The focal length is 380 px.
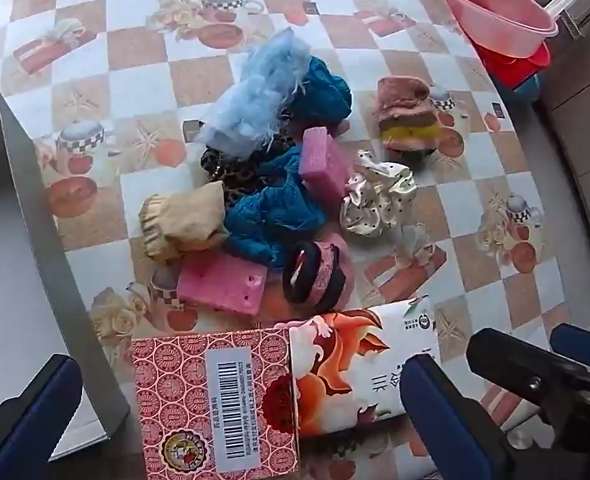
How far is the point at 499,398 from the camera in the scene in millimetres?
371

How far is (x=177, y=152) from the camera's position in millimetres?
344

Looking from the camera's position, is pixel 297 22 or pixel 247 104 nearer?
pixel 247 104

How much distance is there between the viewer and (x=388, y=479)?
1.033 feet

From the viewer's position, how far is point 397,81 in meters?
0.373

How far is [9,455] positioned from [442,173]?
0.453 metres

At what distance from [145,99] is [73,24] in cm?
15.5

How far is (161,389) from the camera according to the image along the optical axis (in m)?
0.161

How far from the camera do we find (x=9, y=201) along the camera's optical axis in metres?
0.285

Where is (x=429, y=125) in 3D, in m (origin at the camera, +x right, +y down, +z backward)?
(0.149, -0.123, -0.387)

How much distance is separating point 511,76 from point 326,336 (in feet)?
4.379

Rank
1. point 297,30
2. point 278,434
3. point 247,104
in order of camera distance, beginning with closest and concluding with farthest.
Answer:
point 278,434 → point 247,104 → point 297,30

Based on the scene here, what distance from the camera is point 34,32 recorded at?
326 mm

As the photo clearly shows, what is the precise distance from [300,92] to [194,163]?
0.400 feet

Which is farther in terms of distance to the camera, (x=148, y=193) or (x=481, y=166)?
(x=481, y=166)

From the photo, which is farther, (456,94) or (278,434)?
(456,94)

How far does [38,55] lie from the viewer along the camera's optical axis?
1.060 feet

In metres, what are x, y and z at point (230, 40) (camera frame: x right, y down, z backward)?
(-0.067, -0.229, -0.390)

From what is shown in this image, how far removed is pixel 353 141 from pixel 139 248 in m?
0.244

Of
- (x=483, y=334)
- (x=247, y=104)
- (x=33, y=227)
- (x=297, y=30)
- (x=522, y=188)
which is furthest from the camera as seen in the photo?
(x=522, y=188)

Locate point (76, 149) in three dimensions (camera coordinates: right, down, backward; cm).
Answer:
(-20.7, -9.0, -31.7)

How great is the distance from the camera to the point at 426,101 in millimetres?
395

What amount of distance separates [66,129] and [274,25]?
270mm
